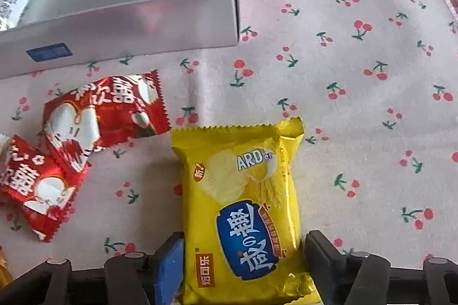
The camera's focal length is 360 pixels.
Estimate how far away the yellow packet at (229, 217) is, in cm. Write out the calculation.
Real span ≈ 4.3 cm
Endpoints: (184, 222), (298, 211)
Span in the image = √((298 − 184)² + (222 − 211)²) = 115 px
Distance = focal length × real span / span in the image = 360 × 4.3 / 115 = 13.5 cm
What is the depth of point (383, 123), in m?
0.185
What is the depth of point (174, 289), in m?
0.109
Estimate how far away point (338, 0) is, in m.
0.225
